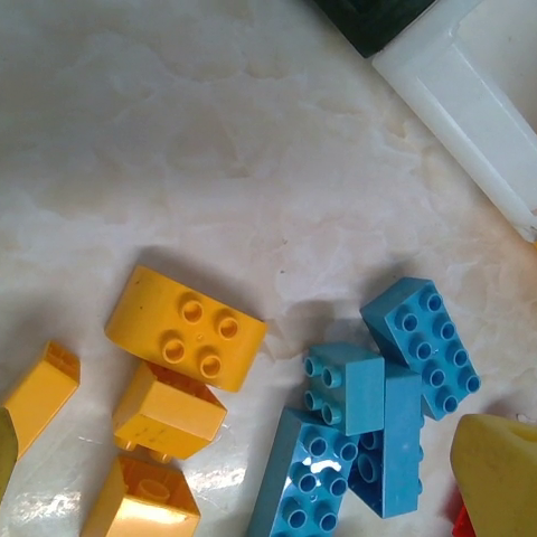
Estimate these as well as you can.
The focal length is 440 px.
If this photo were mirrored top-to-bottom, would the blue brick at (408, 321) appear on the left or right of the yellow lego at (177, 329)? Right
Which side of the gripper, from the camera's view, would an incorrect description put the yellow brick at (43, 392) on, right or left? Right
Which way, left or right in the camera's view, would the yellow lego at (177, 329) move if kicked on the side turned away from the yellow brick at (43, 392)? Left
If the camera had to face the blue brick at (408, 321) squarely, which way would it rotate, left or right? Right
